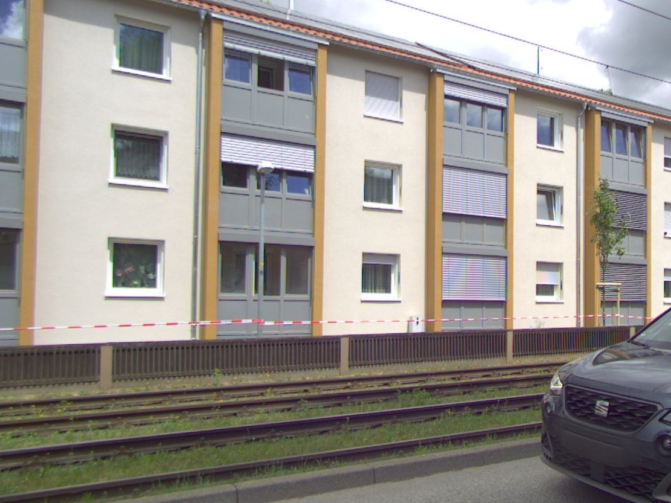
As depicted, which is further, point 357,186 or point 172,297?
point 357,186

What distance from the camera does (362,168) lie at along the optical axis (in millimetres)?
18388

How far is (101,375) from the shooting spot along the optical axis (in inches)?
387

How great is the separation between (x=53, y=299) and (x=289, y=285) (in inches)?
241

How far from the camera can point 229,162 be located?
17.5 m

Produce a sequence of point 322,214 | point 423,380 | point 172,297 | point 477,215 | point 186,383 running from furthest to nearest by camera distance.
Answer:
point 477,215
point 322,214
point 172,297
point 423,380
point 186,383

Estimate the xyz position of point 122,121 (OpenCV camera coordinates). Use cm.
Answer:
(-510, -303, 1557)

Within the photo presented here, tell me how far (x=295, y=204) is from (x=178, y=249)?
319 cm

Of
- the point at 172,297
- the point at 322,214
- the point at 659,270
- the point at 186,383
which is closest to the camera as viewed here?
the point at 186,383

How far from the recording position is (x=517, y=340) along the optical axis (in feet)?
42.5

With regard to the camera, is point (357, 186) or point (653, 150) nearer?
point (357, 186)

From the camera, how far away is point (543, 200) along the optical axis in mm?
22191

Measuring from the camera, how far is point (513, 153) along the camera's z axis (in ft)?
66.0

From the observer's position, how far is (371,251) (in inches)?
710

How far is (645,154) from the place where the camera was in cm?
2201

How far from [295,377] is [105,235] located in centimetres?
764

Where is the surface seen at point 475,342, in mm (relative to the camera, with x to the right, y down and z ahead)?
(3015, 1884, 12492)

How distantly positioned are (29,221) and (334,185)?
7.52 metres

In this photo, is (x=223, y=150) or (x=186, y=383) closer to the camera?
(x=186, y=383)

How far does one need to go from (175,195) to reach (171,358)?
657cm

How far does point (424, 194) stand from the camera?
60.8ft

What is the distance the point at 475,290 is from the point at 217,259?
26.4 feet

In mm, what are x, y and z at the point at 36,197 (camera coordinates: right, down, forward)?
(-6696, -1148, 14727)
